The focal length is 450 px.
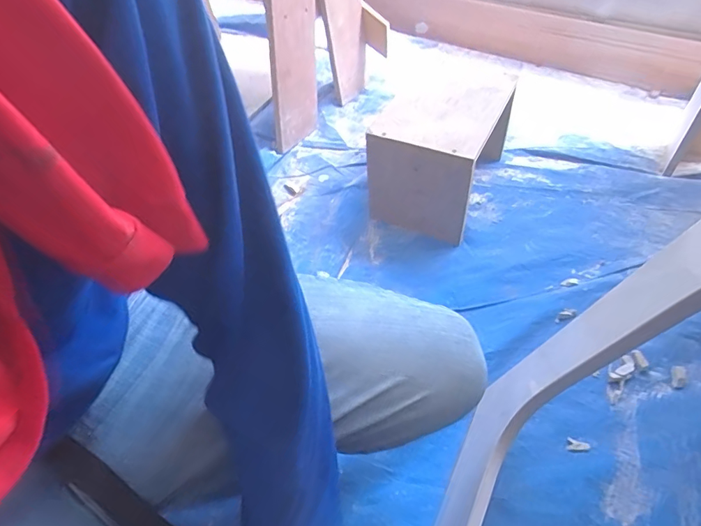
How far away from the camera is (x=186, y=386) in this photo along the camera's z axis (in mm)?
409

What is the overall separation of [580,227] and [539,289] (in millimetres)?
212

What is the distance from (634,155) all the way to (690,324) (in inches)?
19.48

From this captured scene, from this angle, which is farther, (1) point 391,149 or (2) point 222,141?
(1) point 391,149

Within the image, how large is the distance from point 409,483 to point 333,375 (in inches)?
11.46

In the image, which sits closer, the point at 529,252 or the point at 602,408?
the point at 602,408

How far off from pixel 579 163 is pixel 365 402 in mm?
898

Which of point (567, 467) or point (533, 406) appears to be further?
point (567, 467)

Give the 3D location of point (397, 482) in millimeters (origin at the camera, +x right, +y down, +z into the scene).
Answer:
(65, 295, 609)

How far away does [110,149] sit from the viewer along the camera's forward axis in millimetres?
198

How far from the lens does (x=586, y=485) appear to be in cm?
59.1

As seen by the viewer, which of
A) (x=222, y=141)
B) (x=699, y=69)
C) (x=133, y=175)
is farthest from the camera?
(x=699, y=69)

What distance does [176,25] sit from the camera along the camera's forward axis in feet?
0.681

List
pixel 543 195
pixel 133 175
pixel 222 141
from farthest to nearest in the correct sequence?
pixel 543 195
pixel 222 141
pixel 133 175

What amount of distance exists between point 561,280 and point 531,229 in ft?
0.465

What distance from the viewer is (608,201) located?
0.969 m

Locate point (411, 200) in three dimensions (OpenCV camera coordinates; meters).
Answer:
(0.118, -0.120, 0.865)

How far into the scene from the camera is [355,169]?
1.029 meters

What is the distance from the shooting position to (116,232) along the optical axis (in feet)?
0.664

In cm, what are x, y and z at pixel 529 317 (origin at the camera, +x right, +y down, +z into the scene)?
(30.6, 9.3, 76.0)

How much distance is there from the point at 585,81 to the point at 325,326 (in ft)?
4.457

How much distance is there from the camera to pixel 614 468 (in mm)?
602

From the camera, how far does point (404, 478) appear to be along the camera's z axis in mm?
615
